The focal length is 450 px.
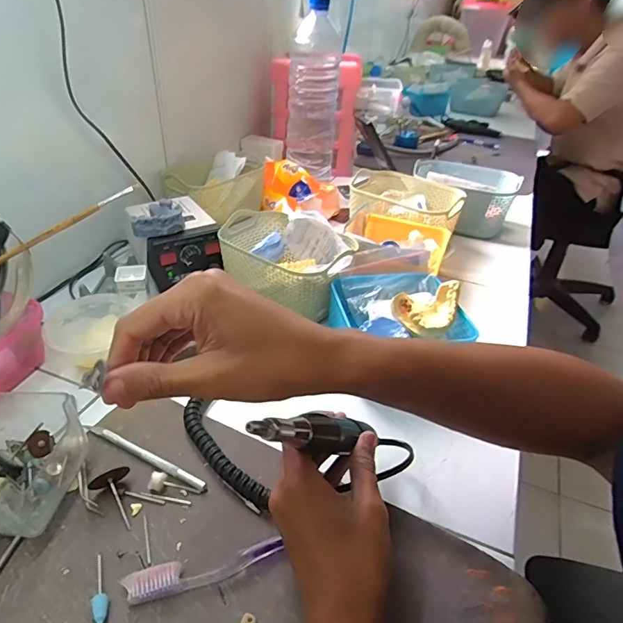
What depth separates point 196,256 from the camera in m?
0.57

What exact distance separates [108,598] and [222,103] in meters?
0.91

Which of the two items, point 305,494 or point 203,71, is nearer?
point 305,494

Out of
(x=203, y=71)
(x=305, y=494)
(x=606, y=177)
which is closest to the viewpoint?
(x=305, y=494)

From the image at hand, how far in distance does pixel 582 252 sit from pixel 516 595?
5.578ft

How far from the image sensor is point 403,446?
1.278 feet

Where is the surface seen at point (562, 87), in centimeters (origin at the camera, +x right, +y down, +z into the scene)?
(92.3, -82.0, 179.4)

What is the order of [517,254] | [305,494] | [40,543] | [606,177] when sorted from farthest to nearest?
[606,177], [517,254], [40,543], [305,494]

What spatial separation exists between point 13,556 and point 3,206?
1.287ft

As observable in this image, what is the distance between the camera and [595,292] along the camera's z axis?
1.99 meters

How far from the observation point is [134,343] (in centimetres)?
23.6

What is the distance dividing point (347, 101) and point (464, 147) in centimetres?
39.7

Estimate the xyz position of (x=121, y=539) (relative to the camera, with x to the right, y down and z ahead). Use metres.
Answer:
(-0.144, 0.173, 0.319)

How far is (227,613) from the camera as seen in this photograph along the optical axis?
286 millimetres

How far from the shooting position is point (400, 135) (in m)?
1.15

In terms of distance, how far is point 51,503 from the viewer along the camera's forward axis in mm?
326

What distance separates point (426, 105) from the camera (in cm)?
145.0

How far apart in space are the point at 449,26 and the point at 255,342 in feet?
7.05

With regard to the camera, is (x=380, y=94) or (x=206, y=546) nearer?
(x=206, y=546)

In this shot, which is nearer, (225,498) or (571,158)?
(225,498)

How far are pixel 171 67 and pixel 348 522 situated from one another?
87.4 centimetres

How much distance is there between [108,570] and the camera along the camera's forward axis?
30.0cm

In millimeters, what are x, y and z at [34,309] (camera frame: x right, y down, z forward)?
(-291, -1, 455)
